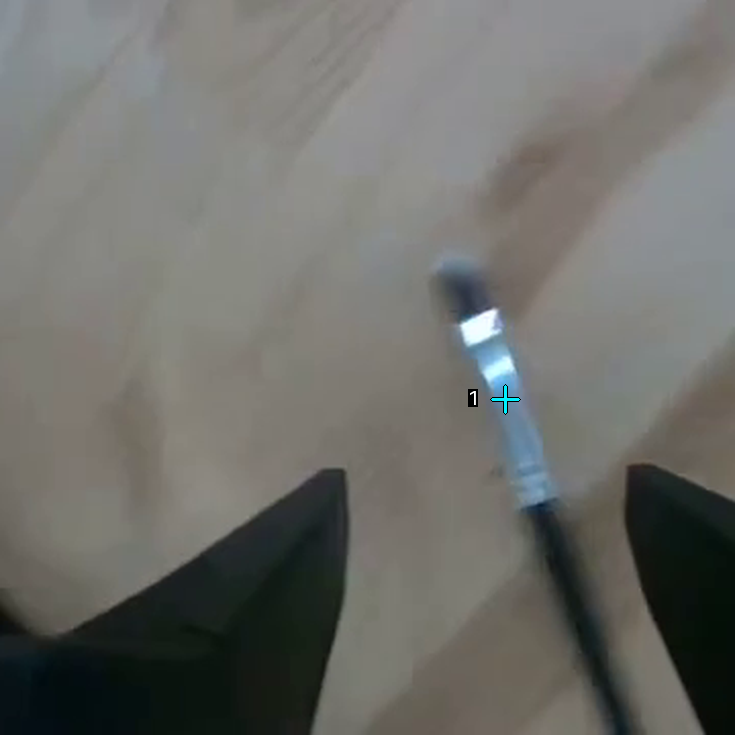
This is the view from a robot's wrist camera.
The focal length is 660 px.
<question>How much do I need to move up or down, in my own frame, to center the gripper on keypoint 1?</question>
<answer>up: 0.003m</answer>
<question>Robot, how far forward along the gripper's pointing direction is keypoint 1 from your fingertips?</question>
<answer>0.033m</answer>
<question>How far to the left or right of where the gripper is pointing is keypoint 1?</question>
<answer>right: 0.008m</answer>
